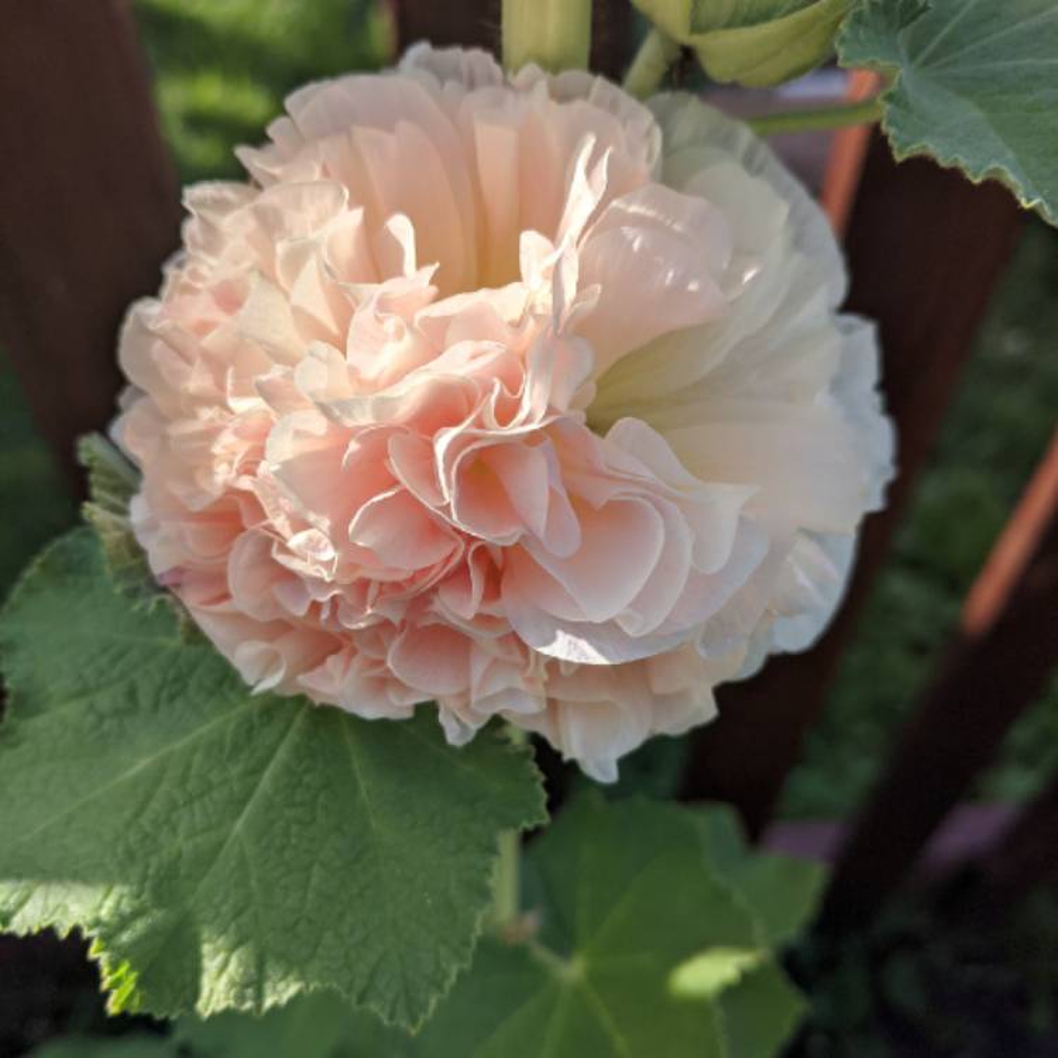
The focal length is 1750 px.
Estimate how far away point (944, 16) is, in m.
0.21
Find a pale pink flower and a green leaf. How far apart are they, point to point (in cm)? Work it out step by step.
Pale pink flower: pixel (505, 408), depth ≈ 20.4 cm
Green leaf: pixel (116, 518), depth ≈ 23.2 cm
Difference across the image ≈ 5.4 cm
Depth difference = 23.2 - 20.4 = 2.8 cm
Distance = √(difference across the image² + depth difference²) = √(5.4² + 2.8²) = 6.1 cm
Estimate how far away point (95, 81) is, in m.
0.29
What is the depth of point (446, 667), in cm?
21.4
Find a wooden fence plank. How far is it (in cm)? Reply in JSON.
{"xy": [926, 353], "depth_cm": 33.0}
